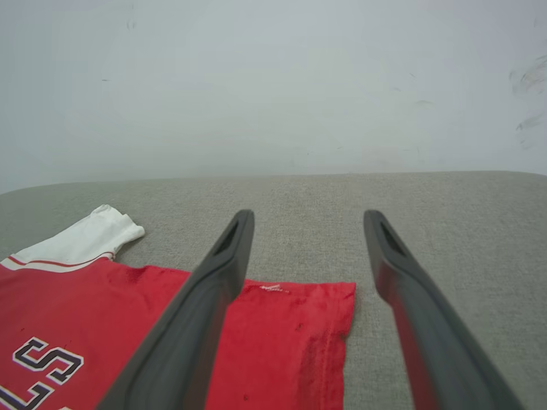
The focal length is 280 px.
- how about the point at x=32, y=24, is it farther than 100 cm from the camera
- No
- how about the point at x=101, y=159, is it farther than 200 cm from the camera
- No
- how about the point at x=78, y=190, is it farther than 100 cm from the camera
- No
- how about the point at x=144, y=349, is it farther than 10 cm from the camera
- No
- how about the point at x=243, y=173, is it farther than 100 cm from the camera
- No
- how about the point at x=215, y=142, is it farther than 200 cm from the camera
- No
